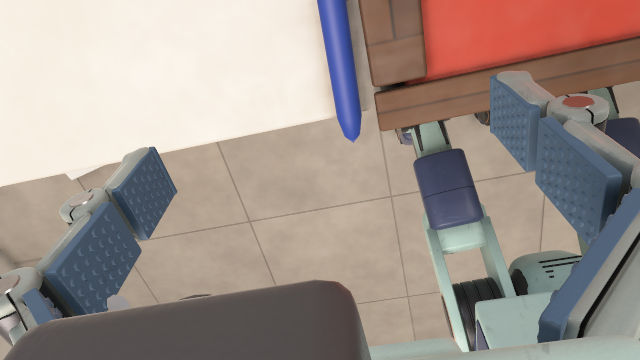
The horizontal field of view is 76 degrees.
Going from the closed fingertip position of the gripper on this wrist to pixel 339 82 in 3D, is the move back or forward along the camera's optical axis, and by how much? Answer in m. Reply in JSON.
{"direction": "forward", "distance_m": 0.192}

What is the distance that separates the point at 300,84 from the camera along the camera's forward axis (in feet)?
1.274

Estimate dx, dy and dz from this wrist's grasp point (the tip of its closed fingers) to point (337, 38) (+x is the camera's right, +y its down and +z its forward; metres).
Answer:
(0.015, -0.101, 0.171)

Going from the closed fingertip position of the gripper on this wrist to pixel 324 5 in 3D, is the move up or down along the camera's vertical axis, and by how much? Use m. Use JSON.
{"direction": "up", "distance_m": 0.124}

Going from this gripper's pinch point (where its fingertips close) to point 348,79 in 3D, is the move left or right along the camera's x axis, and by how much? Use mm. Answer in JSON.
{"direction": "right", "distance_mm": 25}

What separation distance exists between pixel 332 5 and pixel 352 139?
0.126m

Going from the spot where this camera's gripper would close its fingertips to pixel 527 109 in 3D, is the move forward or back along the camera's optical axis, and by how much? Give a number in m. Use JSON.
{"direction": "back", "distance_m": 0.043}

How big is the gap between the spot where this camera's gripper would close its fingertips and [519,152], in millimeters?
76

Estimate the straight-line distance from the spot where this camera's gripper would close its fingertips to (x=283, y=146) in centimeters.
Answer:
111.0

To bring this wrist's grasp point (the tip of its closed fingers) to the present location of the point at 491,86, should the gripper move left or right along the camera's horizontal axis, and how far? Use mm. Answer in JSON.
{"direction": "right", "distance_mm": 65}

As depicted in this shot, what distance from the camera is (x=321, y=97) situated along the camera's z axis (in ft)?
1.297

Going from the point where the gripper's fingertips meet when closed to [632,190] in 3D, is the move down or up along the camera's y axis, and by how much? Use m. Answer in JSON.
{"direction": "down", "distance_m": 0.020}

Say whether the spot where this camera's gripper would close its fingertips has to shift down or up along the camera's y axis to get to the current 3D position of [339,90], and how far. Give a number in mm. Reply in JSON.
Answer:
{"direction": "up", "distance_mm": 63}

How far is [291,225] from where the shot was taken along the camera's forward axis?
1.442 m

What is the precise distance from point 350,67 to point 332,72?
1.7 centimetres

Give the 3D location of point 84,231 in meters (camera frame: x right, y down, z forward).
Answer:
(-0.073, 0.016, 0.127)

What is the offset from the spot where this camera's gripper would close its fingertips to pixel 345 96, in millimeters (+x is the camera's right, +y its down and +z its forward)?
(23, -58, 199)

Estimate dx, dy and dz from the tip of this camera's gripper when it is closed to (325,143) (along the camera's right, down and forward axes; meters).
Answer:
(0.017, -0.096, 1.093)

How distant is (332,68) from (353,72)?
0.063ft

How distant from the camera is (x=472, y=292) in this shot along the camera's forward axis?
618mm
